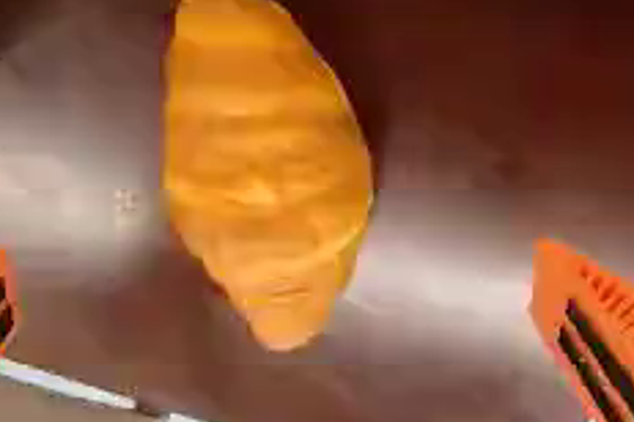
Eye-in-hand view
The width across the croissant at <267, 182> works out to 6.4 centimeters.
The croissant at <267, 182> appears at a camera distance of 19.4 centimeters.
